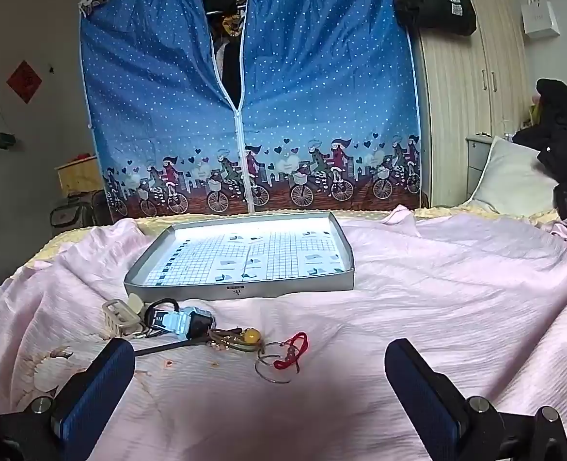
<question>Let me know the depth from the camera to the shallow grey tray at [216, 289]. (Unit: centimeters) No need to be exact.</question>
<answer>40</answer>
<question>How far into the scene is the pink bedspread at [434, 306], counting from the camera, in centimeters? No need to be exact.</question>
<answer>34</answer>
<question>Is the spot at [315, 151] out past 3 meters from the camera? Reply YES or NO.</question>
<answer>NO</answer>
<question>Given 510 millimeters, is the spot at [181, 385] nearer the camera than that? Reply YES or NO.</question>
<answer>YES</answer>
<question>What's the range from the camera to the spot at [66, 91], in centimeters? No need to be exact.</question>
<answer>210</answer>
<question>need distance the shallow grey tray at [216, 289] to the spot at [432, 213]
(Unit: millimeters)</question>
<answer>627</answer>
